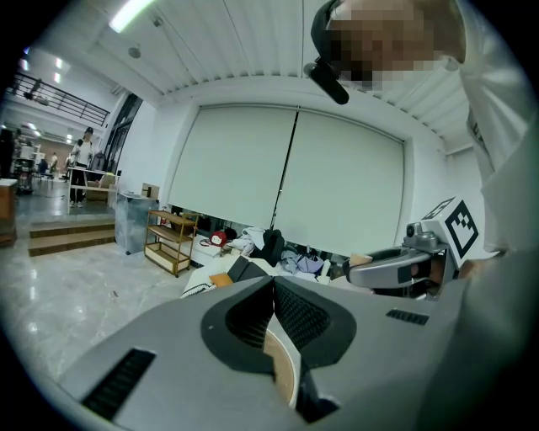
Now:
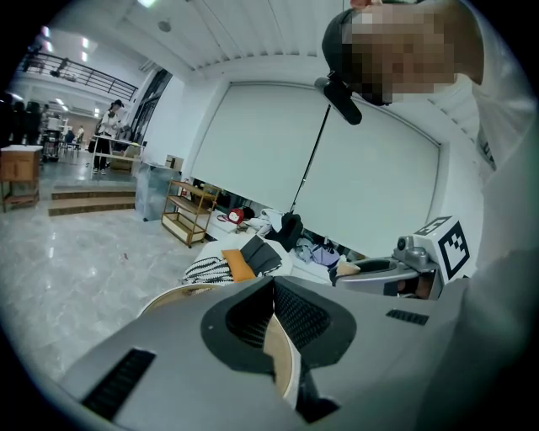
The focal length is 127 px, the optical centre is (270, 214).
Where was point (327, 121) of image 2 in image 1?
[295, 135]
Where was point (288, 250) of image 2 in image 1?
[274, 265]
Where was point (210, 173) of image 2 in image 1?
[187, 199]
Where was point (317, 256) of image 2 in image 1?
[302, 265]
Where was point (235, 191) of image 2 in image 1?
[214, 215]
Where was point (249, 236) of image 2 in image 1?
[234, 258]
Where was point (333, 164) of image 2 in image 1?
[305, 177]
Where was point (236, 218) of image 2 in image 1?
[218, 241]
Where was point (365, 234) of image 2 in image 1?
[344, 237]
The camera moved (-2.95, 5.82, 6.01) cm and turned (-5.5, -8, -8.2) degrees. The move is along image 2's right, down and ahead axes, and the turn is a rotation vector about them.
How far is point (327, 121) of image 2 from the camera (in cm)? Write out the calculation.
Match in image 1: (295, 135)
Lens distortion: too large to triangulate
Depth: about 129.4 cm
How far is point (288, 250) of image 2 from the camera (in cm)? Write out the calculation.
Match in image 1: (274, 265)
Lens distortion: small
With the camera's turn undone = (274, 265) rotated by (5.5, 8, 8.2) degrees = (285, 253)
Shift in x = 285 - 288 = -3 px, too small to triangulate
Depth: about 133.7 cm
